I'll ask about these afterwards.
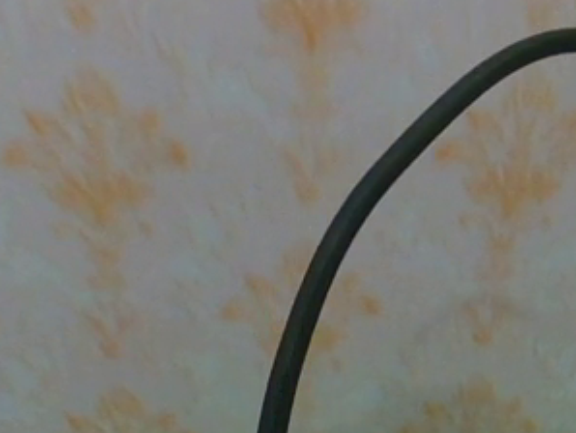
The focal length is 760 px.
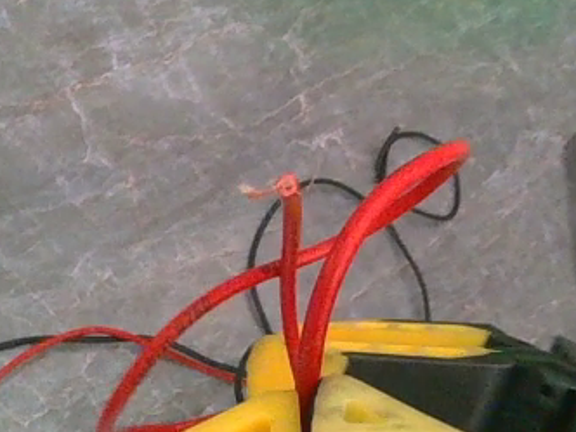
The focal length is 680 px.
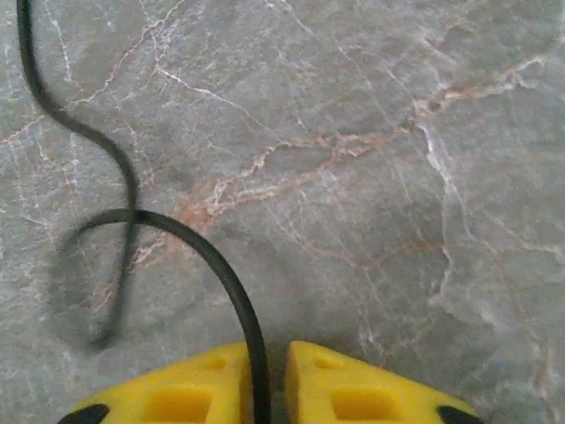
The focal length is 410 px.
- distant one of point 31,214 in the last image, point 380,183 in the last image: point 31,214 in the last image
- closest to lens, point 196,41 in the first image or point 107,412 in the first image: point 196,41 in the first image
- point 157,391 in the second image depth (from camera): 334 mm
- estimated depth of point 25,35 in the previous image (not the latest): 369 mm
